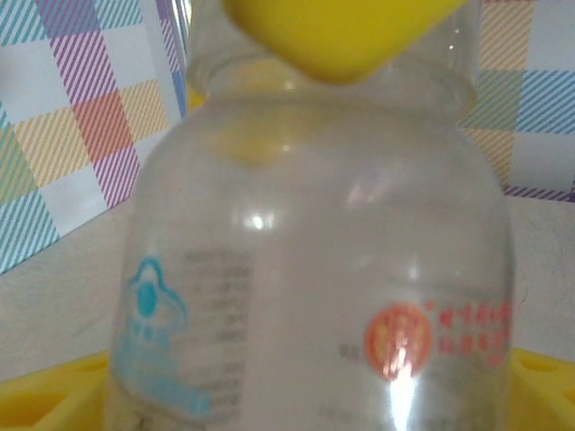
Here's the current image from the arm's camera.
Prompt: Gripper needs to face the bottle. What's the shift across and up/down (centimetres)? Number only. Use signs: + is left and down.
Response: [+0.0, -3.5]

